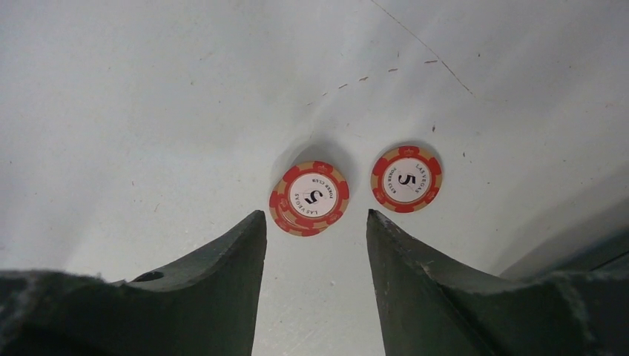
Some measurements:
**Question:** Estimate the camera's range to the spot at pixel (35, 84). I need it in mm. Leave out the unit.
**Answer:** 171

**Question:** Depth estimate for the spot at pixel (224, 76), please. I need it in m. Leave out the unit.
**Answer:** 0.167

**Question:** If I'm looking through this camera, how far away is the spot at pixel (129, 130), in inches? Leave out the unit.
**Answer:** 7.0

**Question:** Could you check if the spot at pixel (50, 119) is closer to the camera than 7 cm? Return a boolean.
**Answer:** False

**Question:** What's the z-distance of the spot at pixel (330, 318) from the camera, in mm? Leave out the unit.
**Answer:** 220

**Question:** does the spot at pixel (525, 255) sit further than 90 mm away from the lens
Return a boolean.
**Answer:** True

